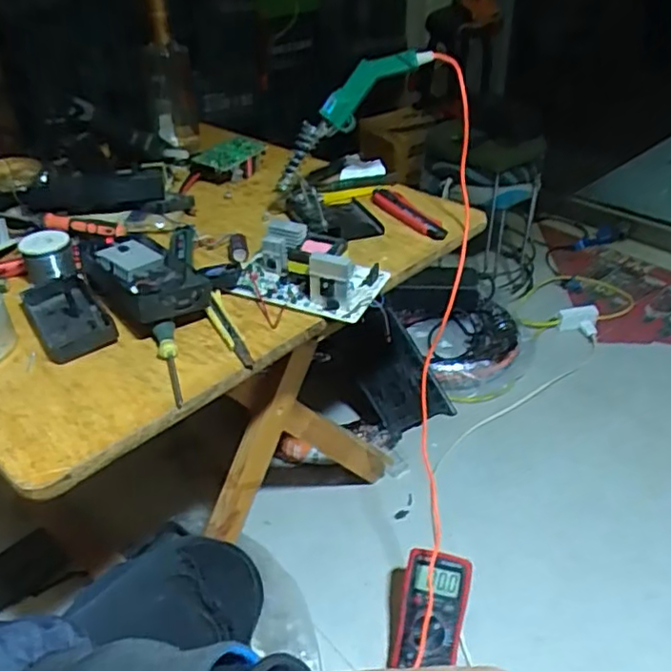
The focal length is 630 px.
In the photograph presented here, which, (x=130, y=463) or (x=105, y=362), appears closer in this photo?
(x=105, y=362)

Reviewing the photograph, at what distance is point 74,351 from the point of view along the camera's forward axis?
59.6cm

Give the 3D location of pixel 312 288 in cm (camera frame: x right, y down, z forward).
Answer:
(-2.5, -5.0, 65.9)

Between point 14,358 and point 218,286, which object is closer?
point 14,358

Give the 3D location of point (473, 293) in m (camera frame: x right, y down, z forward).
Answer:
(0.327, -0.101, 1.491)

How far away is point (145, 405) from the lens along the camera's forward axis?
1.803ft

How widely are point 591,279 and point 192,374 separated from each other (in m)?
1.391

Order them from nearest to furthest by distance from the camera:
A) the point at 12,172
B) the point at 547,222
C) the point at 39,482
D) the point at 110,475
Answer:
the point at 39,482, the point at 12,172, the point at 110,475, the point at 547,222

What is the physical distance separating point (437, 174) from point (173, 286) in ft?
3.385

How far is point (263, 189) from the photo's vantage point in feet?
2.971

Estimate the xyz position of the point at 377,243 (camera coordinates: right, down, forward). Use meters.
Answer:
(0.053, -0.116, 0.789)

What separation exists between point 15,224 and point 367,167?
0.494 meters

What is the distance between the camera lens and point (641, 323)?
1542mm

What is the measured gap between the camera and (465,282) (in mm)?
1476

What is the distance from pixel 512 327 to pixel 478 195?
318 millimetres

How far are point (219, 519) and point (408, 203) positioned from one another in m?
0.489

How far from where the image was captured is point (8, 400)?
0.551 metres

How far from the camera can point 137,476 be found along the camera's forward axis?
117.2 centimetres

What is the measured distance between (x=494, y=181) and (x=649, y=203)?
0.639 metres

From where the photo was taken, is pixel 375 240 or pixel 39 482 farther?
pixel 375 240

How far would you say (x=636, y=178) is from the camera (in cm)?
178.7

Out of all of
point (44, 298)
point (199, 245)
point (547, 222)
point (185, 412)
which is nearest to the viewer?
point (185, 412)

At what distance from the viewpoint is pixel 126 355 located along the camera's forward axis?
1.991 ft
